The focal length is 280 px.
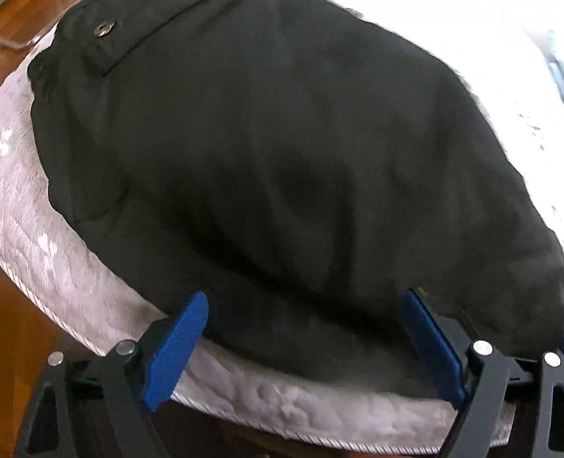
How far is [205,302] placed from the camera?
0.110m

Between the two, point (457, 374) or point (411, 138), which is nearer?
point (457, 374)

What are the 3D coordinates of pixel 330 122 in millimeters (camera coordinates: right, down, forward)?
(23, -51, 124)

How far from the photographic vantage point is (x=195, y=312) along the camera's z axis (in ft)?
0.327

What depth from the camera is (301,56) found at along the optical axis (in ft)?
0.424

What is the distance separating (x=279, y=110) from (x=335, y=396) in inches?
6.21

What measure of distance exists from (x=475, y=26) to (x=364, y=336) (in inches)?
30.26

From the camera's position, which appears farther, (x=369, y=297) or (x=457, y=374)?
(x=369, y=297)

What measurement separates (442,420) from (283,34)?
0.287 metres

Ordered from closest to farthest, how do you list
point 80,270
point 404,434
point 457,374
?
point 457,374 → point 80,270 → point 404,434

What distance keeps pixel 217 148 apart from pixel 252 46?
0.210ft

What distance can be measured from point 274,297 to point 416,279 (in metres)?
0.074

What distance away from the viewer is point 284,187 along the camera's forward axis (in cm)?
12.5

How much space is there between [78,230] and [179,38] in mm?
122

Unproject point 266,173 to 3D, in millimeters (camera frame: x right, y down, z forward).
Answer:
(-7, -25, 123)

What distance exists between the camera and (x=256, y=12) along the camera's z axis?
0.132 meters

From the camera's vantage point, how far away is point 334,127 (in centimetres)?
12.3

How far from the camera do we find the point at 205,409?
12.4 centimetres

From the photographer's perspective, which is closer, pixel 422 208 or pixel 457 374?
pixel 457 374

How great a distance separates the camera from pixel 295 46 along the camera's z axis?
131 mm

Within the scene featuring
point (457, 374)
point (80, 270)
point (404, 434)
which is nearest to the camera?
point (457, 374)

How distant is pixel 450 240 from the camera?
0.424ft

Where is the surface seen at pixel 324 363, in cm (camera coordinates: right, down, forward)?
(2.1, 7.2, 13.3)
